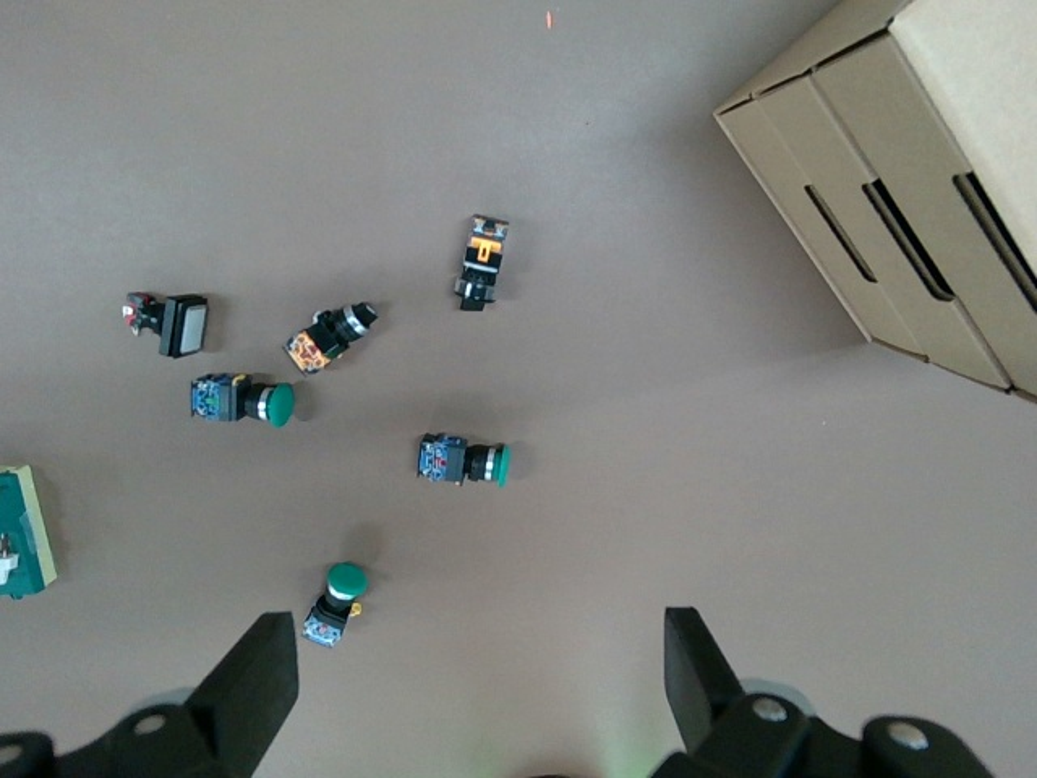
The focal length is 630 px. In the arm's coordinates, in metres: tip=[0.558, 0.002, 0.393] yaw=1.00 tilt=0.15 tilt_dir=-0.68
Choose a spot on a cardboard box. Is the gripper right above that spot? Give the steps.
Cardboard box: pixel (866, 128)
Going straight down, the gripper lands at: (512, 338)
Gap right in the image ≈ 0.189 m
Gap up in the image ≈ 0.145 m
Image right, in the arm's axes = (cos(yaw), sin(yaw)) = (cos(1.00), sin(1.00)) = (0.540, 0.841)
Image up, in the arm's axes = (-sin(yaw), cos(yaw)) = (-0.841, 0.540)
Move = gap right * image right + gap up * image up = 0.189 * (0.540, 0.841) + 0.145 * (-0.841, 0.540) = (-0.020, 0.237) m
Goal = tip + move = (0.558, 0.002) + (-0.020, 0.237) = (0.538, 0.239) m
Length of the move = sqrt((-0.020)^2 + 0.237^2) = 0.238 m
Lined up (within 0.02 m)? 0.238 >= 0.02, so no
